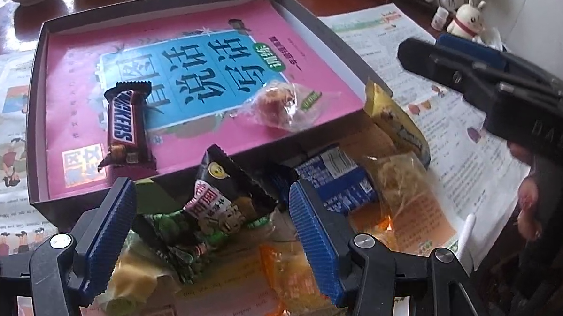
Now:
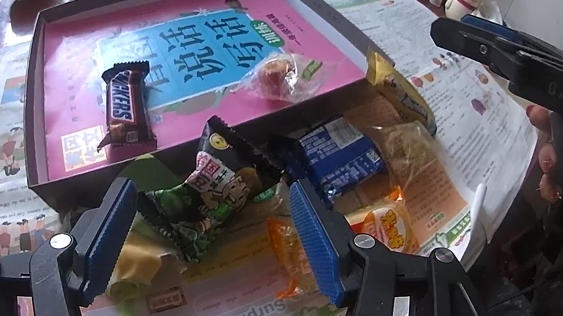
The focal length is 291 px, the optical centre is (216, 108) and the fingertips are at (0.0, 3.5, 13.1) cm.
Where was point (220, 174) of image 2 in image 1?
[217, 203]
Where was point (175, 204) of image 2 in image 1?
[172, 228]
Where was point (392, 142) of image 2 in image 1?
[386, 172]
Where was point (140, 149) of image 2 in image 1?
[139, 172]
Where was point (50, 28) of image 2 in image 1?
[54, 39]
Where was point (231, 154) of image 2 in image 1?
[228, 184]
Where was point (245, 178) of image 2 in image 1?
[241, 208]
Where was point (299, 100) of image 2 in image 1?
[297, 129]
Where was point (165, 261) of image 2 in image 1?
[160, 281]
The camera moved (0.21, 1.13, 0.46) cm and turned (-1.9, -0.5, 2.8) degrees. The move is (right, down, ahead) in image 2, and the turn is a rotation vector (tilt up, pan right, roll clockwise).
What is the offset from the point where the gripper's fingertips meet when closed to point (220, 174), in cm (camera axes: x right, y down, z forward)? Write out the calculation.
Same point in image 1: (217, 203)
Lens distortion: too large to triangulate
Depth ~ 14.4 cm
Right of the camera = (x - centre x) * depth / focal length = (220 - 216) * 14.4 / 291 = 0.2 cm
Down from the camera = (y - centre y) * depth / focal length = (174 - 108) * 14.4 / 291 = 3.3 cm
From the fingertips = (right, down, depth) - fingertips = (0.2, 3.3, 14.4) - (0.0, 3.5, 13.1) = (0.2, -0.2, 1.3) cm
Would closing now pinch that exact spot? maybe
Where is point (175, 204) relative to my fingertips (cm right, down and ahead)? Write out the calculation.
Same point in image 1: (172, 228)
Lens distortion: too large to triangulate
Depth ~ 14.2 cm
Right of the camera ~ -2.1 cm
Down from the camera ~ 4.9 cm
From the fingertips = (right, down, depth) - fingertips = (-2.1, 4.9, 14.2) - (0.0, 3.5, 13.1) = (-2.1, 1.4, 1.1) cm
Would closing now pinch that exact spot? maybe
